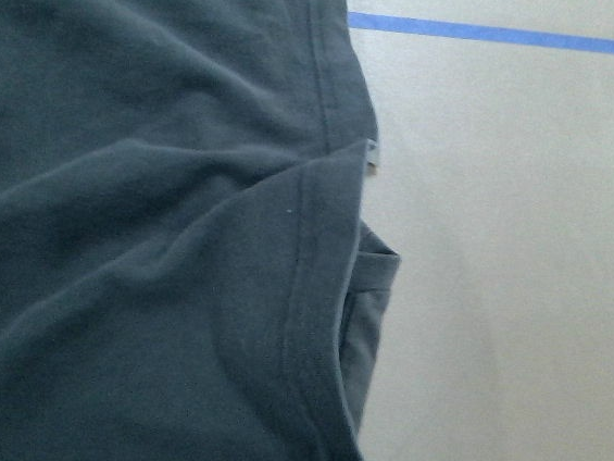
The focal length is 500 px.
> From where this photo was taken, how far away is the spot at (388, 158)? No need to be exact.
about 246 millimetres
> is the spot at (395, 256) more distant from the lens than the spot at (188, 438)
yes
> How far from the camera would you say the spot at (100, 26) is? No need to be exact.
about 223 millimetres
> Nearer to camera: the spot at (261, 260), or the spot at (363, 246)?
the spot at (261, 260)
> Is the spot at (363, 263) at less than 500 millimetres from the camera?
yes
